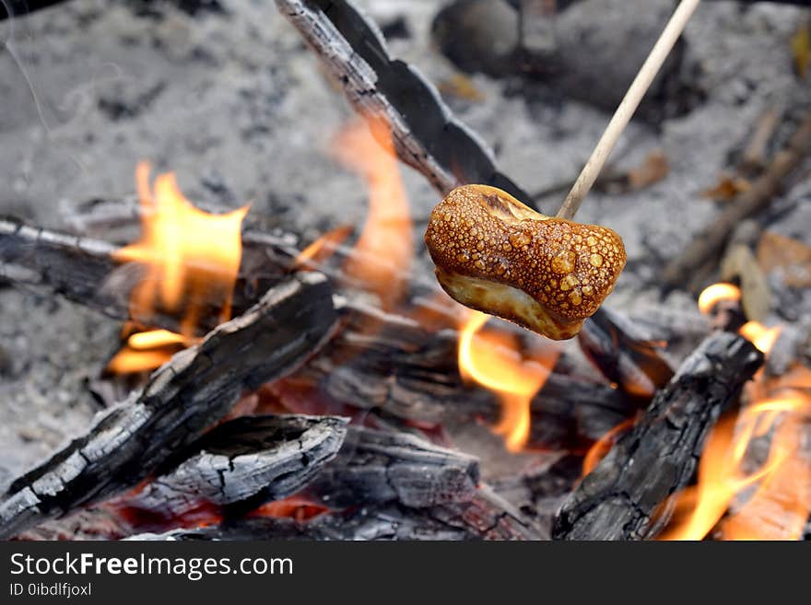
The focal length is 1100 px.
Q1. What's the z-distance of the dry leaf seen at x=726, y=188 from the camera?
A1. 0.505 m

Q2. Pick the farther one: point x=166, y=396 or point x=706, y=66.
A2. Point x=706, y=66

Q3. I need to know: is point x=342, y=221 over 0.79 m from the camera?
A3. No

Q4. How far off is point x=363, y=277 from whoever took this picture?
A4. 0.410 m

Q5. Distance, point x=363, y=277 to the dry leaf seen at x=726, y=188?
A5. 0.193 m

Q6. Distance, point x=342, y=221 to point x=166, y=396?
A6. 0.169 m

